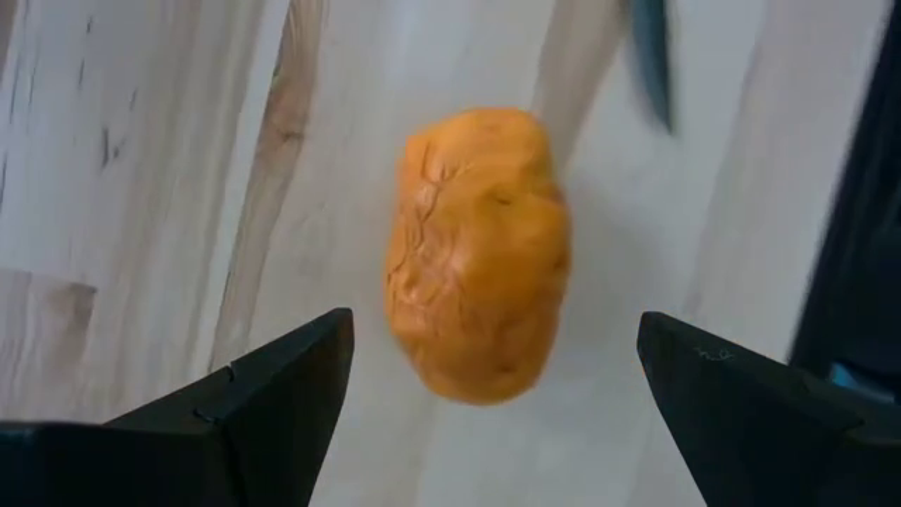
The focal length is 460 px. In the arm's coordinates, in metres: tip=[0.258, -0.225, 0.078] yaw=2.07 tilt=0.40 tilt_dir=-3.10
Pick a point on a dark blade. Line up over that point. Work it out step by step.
Dark blade: pixel (642, 30)
Spot straight below the gripper: (478, 326)
Error right in the picture ≈ 0.073 m
Error up in the picture ≈ 0.107 m
Picture right, in the arm's axes = (cos(yaw), sin(yaw)) = (cos(2.07), sin(2.07)) = (-0.479, 0.878)
Picture up, in the arm's axes = (-sin(yaw), cos(yaw)) = (-0.878, -0.479)
Move = error right · picture right + error up · picture up = 0.073 · (-0.479, 0.878) + 0.107 · (-0.878, -0.479) = (-0.129, 0.013) m
Goal = tip + move = (0.258, -0.225) + (-0.129, 0.013) = (0.129, -0.212) m
Distance to move = √((-0.129)² + 0.013²) = 0.130 m
Lined up before moving (within 0.02 m)? 0.130 ≥ 0.02, so no
